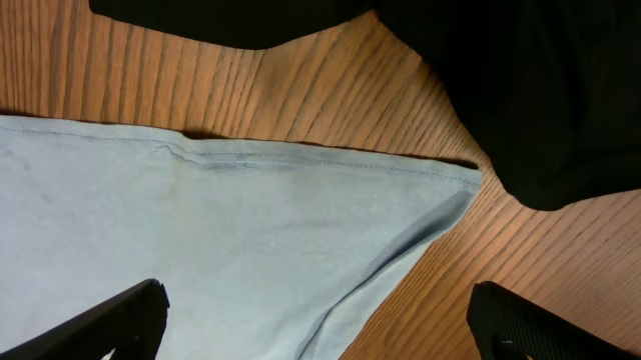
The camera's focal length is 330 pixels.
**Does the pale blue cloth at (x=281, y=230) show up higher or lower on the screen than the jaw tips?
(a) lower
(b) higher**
b

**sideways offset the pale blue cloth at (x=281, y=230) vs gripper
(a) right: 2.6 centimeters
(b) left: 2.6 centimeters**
b

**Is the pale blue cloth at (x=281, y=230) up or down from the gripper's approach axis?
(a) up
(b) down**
b

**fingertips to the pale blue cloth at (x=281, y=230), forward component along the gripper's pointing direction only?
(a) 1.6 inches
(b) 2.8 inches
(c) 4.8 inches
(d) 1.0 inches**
c

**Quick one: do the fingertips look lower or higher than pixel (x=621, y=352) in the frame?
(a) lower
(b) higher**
b

